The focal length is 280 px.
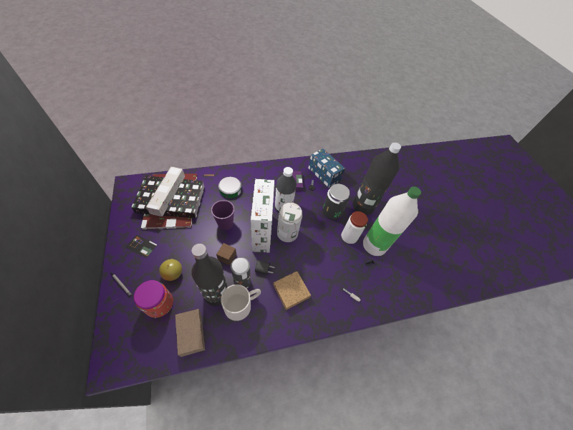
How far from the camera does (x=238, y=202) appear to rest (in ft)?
3.445

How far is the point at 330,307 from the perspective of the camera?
859 millimetres

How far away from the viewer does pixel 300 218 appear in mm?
881

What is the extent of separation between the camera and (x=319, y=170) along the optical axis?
3.679 feet

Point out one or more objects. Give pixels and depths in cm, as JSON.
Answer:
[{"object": "box", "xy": [326, 168], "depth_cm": 107.8}, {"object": "can", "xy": [230, 187], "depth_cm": 104.2}, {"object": "bottle", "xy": [285, 189], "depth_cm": 91.6}]

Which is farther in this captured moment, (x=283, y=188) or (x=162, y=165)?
(x=162, y=165)

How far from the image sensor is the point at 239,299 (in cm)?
84.5

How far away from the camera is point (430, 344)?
155.2 cm

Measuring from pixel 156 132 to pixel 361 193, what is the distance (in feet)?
6.488

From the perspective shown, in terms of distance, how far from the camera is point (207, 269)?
654 mm

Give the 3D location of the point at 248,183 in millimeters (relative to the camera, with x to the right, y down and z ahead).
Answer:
(-151, -125, 1105)

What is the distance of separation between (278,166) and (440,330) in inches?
52.89

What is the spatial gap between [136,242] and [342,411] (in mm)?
1236

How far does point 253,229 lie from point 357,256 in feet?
1.274

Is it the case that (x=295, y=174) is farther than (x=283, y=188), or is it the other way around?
(x=295, y=174)

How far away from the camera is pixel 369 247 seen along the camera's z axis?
95.3 centimetres

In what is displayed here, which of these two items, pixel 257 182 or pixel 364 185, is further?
pixel 364 185

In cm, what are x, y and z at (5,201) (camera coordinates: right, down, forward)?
(-64.1, -3.0, 62.9)
